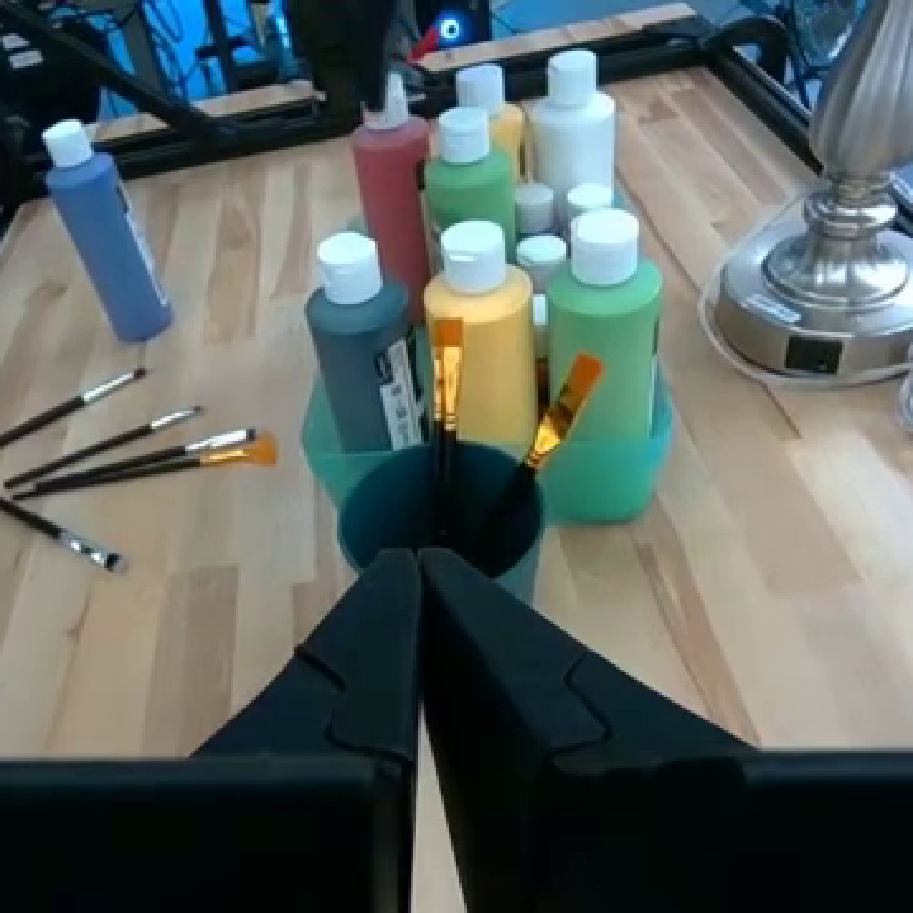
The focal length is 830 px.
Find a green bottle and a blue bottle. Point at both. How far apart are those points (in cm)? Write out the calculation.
Green bottle: pixel (467, 176), depth ≈ 45.0 cm
Blue bottle: pixel (84, 178), depth ≈ 55.6 cm
Difference in the image plane ≈ 24.7 cm
Depth difference = 55.6 - 45.0 = 10.6 cm
Total distance = √(difference in the image plane² + depth difference²) = √(24.7² + 10.6²) = 26.9 cm
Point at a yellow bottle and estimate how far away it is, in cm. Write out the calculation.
Location: (478, 79)
Opposite edges: (469, 66), (525, 171)
Span in the image = √((525 - 469)² + (171 - 66)²) = 119 px
Actual span ≈ 7.2 cm
Depth = focal length · actual span / span in the image = 830 · 7.2 / 119 = 50.2 cm
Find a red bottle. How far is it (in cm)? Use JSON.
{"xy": [394, 135], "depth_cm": 50.1}
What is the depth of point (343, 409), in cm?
40.7
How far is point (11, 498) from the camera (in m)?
0.540
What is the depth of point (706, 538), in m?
0.420
